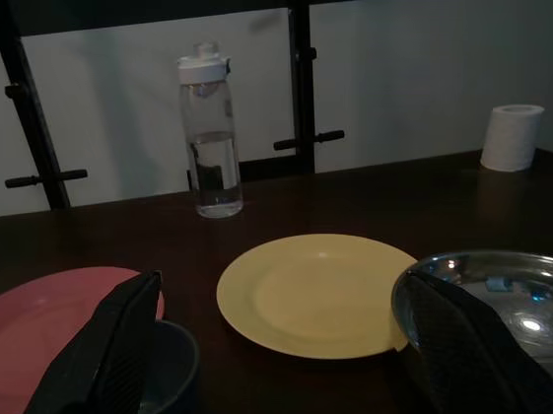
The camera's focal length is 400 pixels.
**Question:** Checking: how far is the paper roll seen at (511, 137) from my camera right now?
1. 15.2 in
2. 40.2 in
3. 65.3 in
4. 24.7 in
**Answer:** 4

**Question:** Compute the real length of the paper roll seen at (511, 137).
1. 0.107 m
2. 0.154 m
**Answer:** 1

